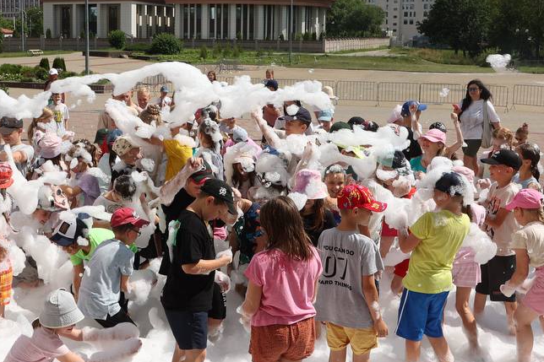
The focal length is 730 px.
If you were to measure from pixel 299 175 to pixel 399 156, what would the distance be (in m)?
1.24

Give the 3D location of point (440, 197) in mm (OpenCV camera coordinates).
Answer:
(1099, 105, 5082)

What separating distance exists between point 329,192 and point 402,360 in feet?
4.43

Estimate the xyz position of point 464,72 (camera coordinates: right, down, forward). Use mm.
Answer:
(12542, -7272, 50468)

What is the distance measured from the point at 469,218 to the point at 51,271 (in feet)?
11.8

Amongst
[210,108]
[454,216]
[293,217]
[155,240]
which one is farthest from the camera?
[210,108]

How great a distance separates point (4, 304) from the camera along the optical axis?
5.82 meters

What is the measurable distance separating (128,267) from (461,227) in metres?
2.31

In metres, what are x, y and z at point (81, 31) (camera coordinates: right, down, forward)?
(-18.41, -14.50, 68.67)

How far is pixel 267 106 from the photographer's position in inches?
341

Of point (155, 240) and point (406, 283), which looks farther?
point (155, 240)

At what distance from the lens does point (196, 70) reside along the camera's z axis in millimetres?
7462

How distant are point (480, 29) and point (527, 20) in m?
6.15

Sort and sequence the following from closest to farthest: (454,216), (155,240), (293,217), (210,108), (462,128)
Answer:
(293,217)
(454,216)
(155,240)
(210,108)
(462,128)

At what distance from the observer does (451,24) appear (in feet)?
254

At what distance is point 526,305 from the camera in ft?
18.4

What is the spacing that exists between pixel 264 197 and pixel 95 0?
64374mm

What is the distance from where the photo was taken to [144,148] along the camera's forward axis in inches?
271

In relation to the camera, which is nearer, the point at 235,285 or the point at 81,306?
the point at 81,306

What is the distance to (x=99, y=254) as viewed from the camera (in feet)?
17.2

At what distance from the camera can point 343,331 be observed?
4.74 metres

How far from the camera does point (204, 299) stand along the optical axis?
15.4 feet
